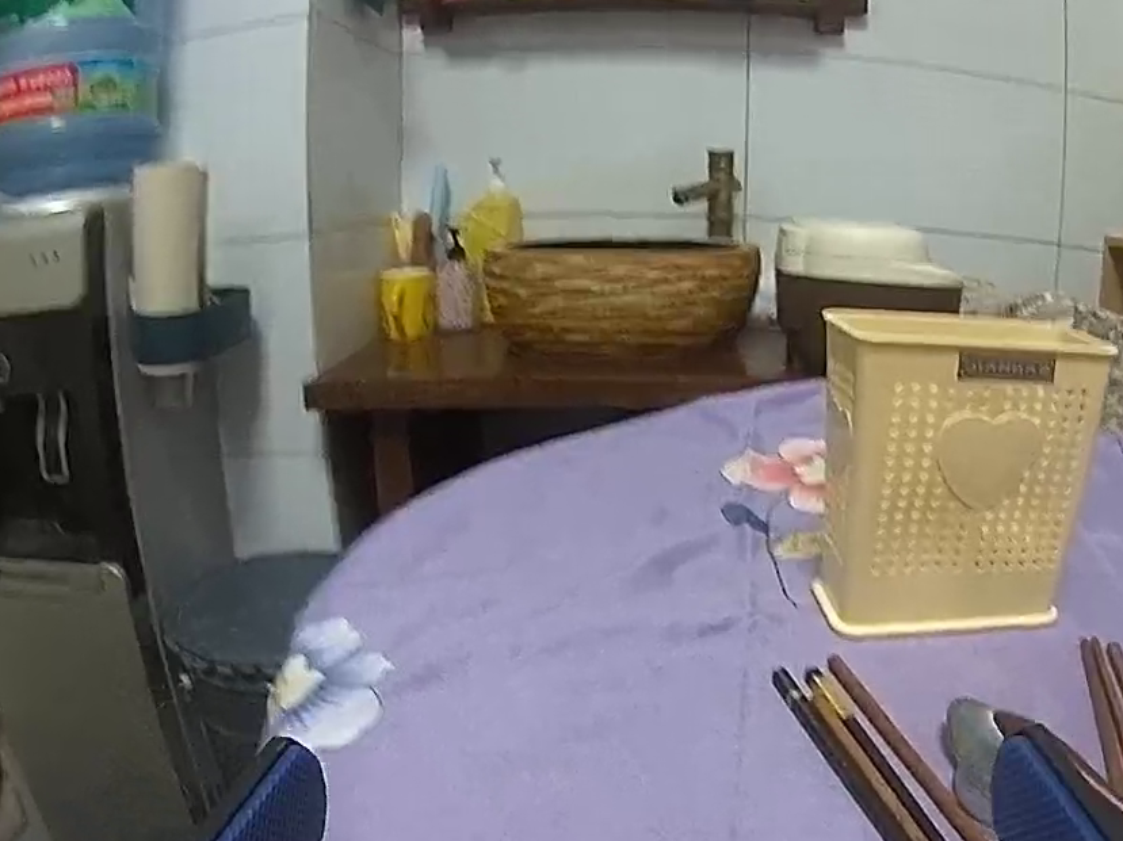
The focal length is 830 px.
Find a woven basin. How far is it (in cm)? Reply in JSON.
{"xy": [599, 298], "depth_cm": 97.5}
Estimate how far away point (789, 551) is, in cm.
50.1
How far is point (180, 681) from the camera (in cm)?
87.2
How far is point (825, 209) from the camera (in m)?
1.346
